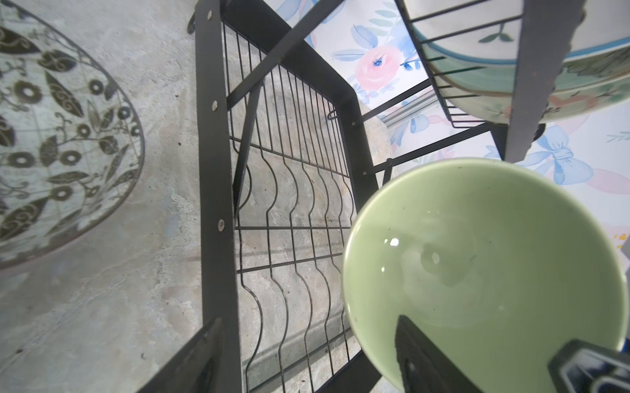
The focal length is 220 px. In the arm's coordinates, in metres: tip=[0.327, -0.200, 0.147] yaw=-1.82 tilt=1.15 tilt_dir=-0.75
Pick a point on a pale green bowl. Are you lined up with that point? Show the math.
Pale green bowl: pixel (475, 250)
Going straight down, the gripper lands at: (233, 327)
Gap right in the picture ≈ 0.081 m
Gap up in the picture ≈ 0.036 m
Picture right, in the arm's axes = (cos(yaw), sin(yaw)) = (cos(-1.82), sin(-1.82)) = (-0.247, -0.969)
Picture up, in the arm's axes = (-sin(yaw), cos(yaw)) = (0.969, -0.247)
Move = gap right × picture right + gap up × picture up = 0.081 × (-0.247, -0.969) + 0.036 × (0.969, -0.247) = (0.015, -0.087) m
New position = tip + move = (0.327, -0.200) + (0.015, -0.087) = (0.342, -0.287) m
Length of the move = √(0.015² + (-0.087)²) = 0.088 m
Lined up (within 0.02 m)? 0.088 ≥ 0.02, so no
